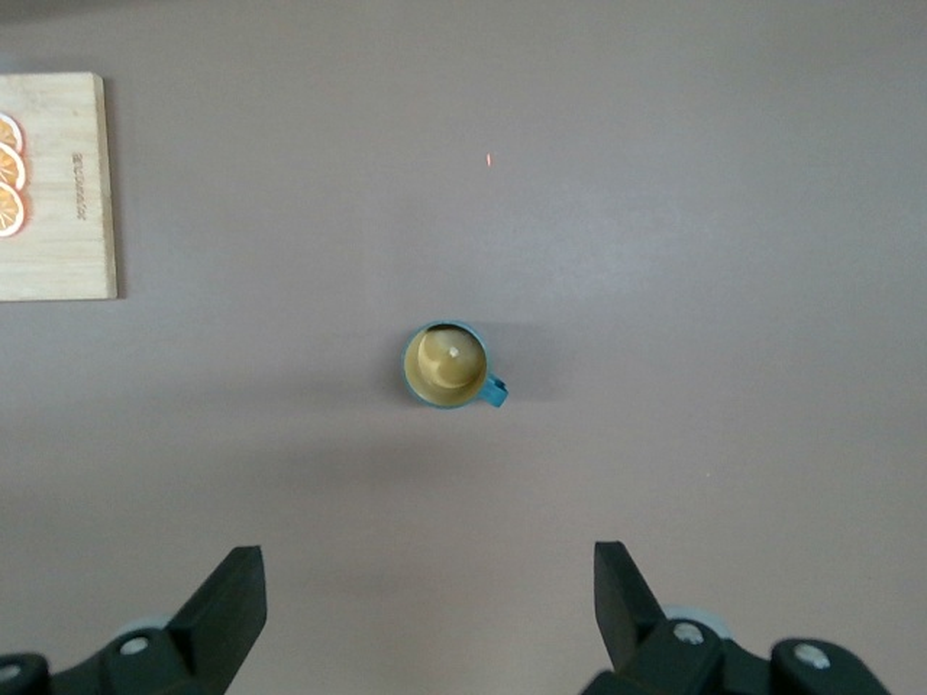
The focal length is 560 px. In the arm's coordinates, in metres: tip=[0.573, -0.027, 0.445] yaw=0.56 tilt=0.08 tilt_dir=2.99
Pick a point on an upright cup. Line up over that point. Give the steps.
Upright cup: pixel (448, 365)
Going straight down, the gripper lands at: (478, 381)
Offset right in the image ≈ -0.033 m
Offset up in the image ≈ 0.016 m
Image right, in the arm's axes = (cos(yaw), sin(yaw)) = (cos(0.56), sin(0.56)) = (0.847, 0.531)
Image up, in the arm's axes = (-sin(yaw), cos(yaw)) = (-0.531, 0.847)
Move = offset right × image right + offset up × image up = -0.033 × (0.847, 0.531) + 0.016 × (-0.531, 0.847) = (-0.036, -0.004) m
Goal = tip + move = (0.573, -0.027) + (-0.036, -0.004) = (0.537, -0.031) m
Distance to move = √((-0.036)² + (-0.004)²) = 0.036 m
Lined up already (within 0.02 m)? 0.036 ≥ 0.02, so no
